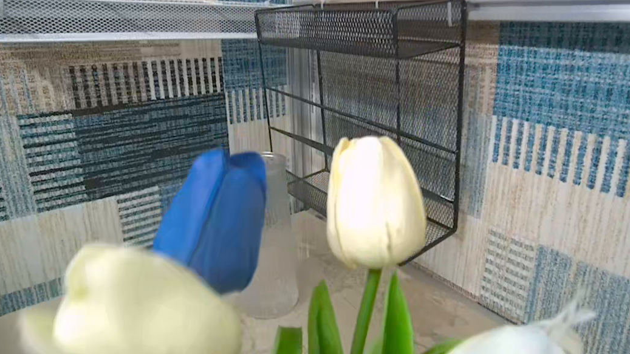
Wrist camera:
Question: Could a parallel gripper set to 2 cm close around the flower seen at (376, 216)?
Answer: no

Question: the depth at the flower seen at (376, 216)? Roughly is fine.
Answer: about 5 in

